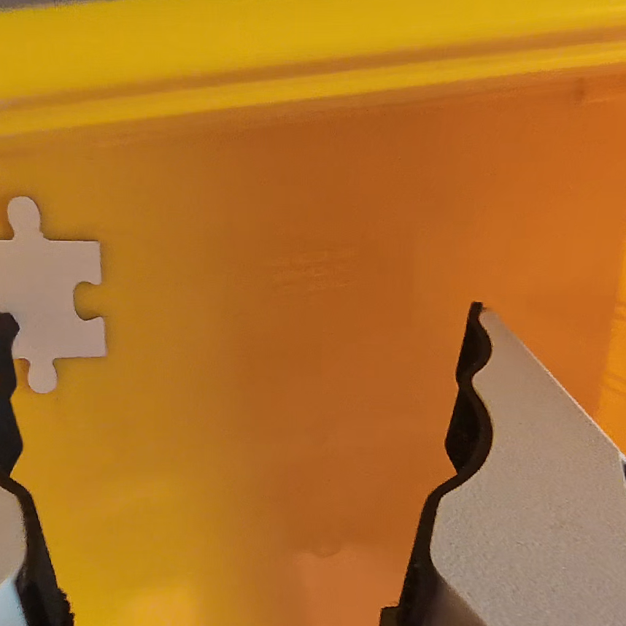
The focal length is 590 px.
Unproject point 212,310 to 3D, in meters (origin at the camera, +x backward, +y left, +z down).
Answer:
(-0.155, 0.028, 0.000)

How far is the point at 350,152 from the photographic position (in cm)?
15.2

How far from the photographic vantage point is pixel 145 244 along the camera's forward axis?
14.5cm

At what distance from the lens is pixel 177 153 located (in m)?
0.141

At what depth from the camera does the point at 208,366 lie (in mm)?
160

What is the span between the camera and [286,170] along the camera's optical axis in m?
0.149

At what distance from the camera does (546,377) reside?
0.109 m

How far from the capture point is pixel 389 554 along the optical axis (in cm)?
19.8

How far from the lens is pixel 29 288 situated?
0.140 m

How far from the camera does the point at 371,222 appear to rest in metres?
0.159
